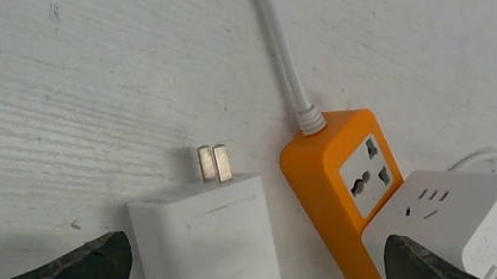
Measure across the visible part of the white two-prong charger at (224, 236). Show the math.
True size ≈ 5.6 cm
Opposite edges: (140, 256), (271, 225)
Apparent size = √((271 − 140)² + (256 − 225)²) = 135 px
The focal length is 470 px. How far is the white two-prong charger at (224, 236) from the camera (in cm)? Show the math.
Depth = focal length × true size / apparent size = 470 × 5.6 / 135 = 19.5 cm
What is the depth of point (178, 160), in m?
0.21
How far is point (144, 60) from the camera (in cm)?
19.9
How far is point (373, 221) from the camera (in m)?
0.25
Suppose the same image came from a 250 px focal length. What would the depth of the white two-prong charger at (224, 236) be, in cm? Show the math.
Depth = focal length × true size / apparent size = 250 × 5.6 / 135 = 10.4 cm
